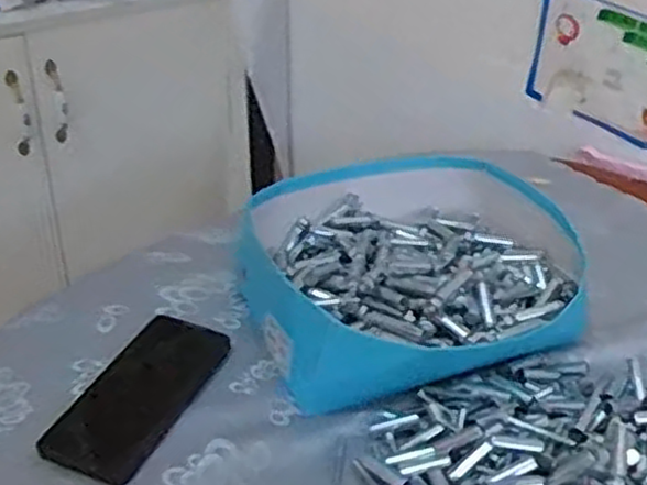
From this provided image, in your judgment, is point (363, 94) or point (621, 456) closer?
point (621, 456)

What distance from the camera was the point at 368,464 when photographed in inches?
23.56

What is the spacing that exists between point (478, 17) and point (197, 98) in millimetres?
510

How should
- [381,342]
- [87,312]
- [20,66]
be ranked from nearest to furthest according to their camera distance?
[381,342] < [87,312] < [20,66]

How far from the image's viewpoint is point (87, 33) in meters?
1.321

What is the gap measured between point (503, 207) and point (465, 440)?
0.309 m

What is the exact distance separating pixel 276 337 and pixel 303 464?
0.107 m

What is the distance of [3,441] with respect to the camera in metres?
0.611

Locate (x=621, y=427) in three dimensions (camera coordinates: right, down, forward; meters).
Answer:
(0.223, 0.139, 0.588)

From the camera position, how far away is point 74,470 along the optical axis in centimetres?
59.2

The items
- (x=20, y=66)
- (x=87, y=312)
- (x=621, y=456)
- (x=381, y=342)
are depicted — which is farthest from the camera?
(x=20, y=66)

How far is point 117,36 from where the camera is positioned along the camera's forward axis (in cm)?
134.1

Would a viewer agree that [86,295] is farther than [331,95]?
No

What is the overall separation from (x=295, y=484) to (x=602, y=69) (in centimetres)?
66.6

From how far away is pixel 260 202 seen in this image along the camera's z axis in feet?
2.480

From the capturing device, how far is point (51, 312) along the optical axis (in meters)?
0.743

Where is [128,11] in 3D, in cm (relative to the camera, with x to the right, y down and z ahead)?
(-32.1, -38.1, 134.9)

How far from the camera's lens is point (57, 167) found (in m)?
1.411

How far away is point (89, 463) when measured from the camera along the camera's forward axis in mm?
595

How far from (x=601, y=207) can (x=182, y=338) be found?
52.0cm

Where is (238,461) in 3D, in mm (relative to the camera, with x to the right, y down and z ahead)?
(-64, 166, 611)

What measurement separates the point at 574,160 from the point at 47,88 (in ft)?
2.635

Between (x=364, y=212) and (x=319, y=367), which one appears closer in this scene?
(x=319, y=367)
